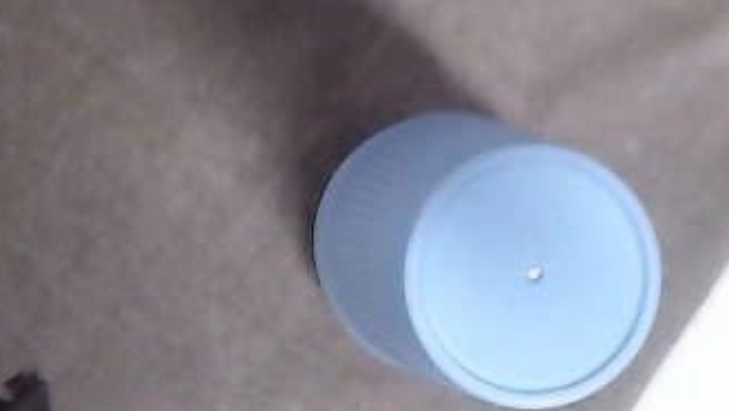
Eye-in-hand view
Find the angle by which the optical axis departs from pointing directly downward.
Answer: 6 deg.
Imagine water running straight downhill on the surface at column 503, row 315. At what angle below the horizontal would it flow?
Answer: 1 deg.
